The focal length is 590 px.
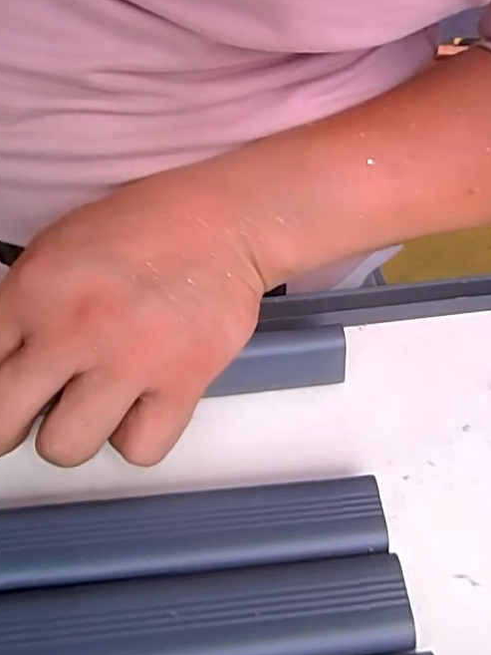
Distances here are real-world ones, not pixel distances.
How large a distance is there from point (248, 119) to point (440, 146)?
0.083 meters

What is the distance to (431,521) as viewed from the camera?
0.718 feet

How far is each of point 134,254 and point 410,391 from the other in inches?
5.30

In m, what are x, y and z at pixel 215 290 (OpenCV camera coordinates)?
(-0.011, -0.015, 0.225)

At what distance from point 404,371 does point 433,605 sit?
100 millimetres

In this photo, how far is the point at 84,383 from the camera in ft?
0.664

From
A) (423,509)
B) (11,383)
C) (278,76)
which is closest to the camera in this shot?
(11,383)

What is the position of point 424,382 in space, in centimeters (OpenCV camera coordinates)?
(8.2, 2.4, 26.3)

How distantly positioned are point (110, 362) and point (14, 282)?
0.144 feet

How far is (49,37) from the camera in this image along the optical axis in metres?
0.212

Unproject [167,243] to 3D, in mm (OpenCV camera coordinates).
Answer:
(-28, -32, 220)

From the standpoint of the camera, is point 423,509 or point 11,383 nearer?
point 11,383

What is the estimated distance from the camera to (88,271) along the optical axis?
0.206m

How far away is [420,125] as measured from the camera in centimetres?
23.7

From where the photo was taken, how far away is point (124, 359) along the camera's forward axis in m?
0.204

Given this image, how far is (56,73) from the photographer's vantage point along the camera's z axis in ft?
0.722

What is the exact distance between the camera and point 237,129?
0.250 m

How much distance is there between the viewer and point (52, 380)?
203 mm

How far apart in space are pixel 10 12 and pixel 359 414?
0.667ft

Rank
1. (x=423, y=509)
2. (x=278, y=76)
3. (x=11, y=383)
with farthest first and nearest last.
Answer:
1. (x=278, y=76)
2. (x=423, y=509)
3. (x=11, y=383)

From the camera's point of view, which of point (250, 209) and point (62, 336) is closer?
point (62, 336)

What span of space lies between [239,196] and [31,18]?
9.7cm

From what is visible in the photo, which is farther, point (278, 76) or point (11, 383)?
point (278, 76)
